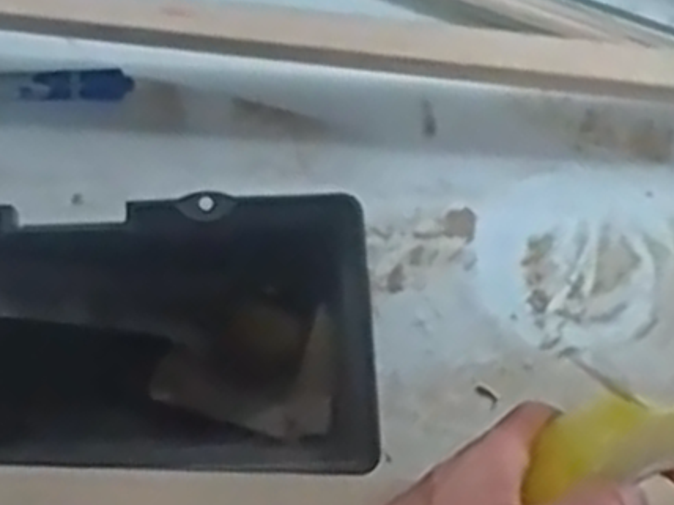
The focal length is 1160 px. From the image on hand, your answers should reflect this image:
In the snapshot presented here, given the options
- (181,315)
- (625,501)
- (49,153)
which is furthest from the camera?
(49,153)

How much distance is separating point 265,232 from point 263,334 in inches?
2.88

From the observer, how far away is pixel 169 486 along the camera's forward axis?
0.543 metres

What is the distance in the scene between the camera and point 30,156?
27.73 inches

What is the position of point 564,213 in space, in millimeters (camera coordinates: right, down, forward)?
(138, -24, 716)

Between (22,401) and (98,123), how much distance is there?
178 mm

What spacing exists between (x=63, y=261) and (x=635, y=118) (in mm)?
362

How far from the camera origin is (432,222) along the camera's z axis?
70.8 centimetres

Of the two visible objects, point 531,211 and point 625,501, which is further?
point 531,211

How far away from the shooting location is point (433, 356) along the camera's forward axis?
0.692 meters

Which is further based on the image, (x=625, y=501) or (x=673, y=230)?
(x=673, y=230)

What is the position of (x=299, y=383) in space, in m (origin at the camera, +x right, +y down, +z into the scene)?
(-0.021, 0.074, 0.665)

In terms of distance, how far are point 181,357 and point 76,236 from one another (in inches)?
4.19

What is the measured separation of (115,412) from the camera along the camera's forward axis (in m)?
0.664

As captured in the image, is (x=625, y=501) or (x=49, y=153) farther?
(x=49, y=153)

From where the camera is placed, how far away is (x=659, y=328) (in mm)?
704

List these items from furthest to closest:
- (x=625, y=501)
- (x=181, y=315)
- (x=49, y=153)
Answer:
1. (x=49, y=153)
2. (x=181, y=315)
3. (x=625, y=501)

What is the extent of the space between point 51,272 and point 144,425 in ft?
0.390

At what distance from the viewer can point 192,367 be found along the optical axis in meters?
0.665

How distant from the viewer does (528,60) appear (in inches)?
27.70

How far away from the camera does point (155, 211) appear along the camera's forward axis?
598 mm

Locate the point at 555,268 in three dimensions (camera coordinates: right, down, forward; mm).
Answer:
(130, 9, 708)

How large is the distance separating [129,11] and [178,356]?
20.6 centimetres
